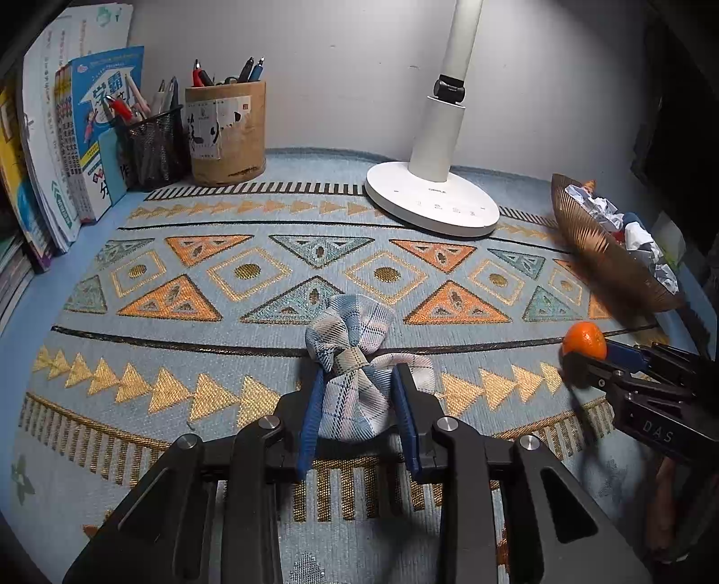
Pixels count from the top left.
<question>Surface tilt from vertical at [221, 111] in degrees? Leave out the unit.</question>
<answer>2</answer>
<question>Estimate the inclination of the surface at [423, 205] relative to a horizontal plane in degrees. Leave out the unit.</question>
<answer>1</answer>
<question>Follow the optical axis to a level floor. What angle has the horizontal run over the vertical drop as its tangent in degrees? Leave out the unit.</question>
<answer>45</answer>
